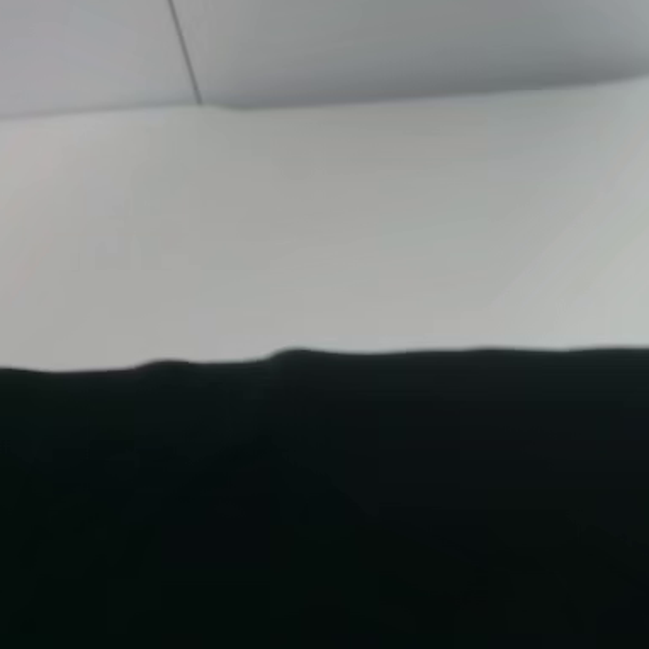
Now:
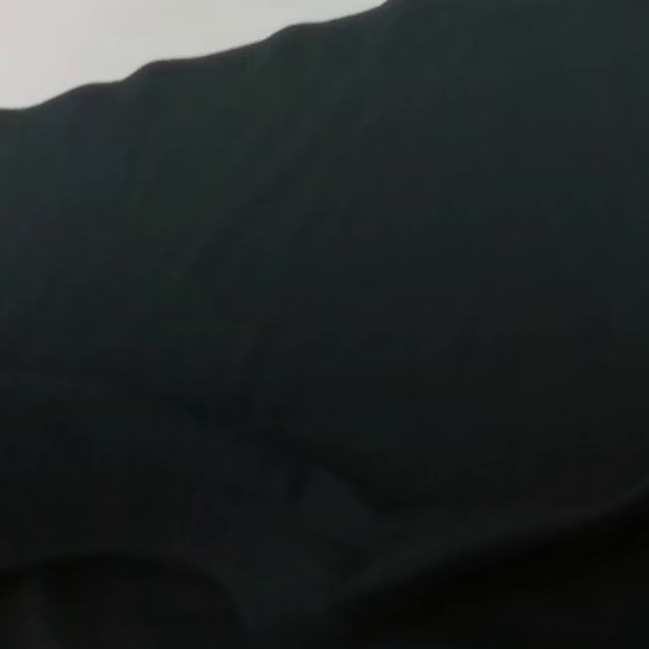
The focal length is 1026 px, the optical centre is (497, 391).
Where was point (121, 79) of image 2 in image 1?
out of view
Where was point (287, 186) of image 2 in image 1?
[142, 557]
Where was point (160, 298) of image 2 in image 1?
out of view
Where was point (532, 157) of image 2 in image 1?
[428, 574]
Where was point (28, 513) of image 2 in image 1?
out of view
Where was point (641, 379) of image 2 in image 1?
out of view
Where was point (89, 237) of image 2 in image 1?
out of view
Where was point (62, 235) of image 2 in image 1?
out of view
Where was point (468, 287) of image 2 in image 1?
out of view
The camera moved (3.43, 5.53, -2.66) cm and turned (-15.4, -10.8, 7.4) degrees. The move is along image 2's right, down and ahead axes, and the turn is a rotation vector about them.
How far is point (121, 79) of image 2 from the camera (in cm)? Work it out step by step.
In image 1: out of view, so can't triangulate
Depth by eye ≈ 60.1 cm
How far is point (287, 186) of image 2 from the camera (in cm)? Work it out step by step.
In image 1: (142, 557)
Lens distortion: small
Without the rotation = (142, 557) rotated by (15.4, 10.8, -7.4) degrees = (356, 308)
Shift in y = 308 - 186 = 122 px
Pixels from centre = 308 - 391 = -83 px
Depth = (focal length · move down - pixels from centre · move ahead) / shift = (1026 · 5.53 - (-83) · (-2.66)) / 122 = (5673.78 - 220.78) / 122 = 5453 / 122 = 44.7 cm
